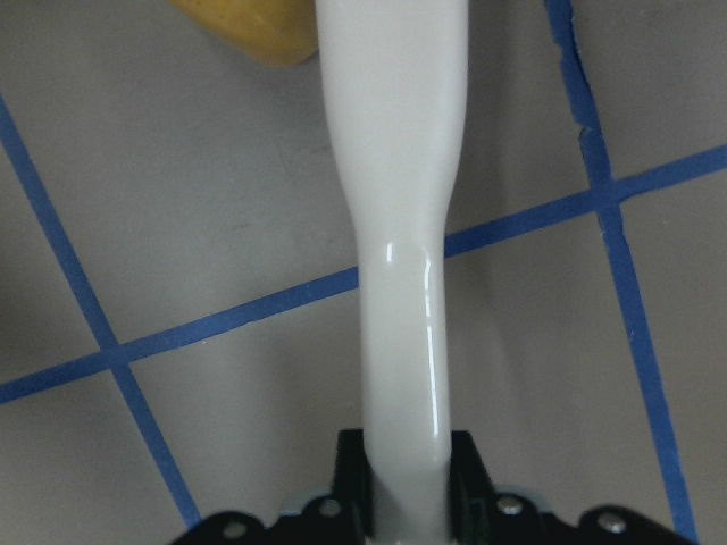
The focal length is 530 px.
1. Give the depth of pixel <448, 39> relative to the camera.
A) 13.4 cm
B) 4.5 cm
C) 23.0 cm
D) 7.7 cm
A) 13.4 cm
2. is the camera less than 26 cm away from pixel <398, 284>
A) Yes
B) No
A) Yes
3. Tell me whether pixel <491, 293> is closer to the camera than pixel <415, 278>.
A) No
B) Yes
A) No
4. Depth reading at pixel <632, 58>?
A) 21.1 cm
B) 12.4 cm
A) 21.1 cm
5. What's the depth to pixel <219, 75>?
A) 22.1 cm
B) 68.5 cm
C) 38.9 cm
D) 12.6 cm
A) 22.1 cm
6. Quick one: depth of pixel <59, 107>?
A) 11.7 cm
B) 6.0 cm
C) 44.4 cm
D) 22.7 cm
D) 22.7 cm
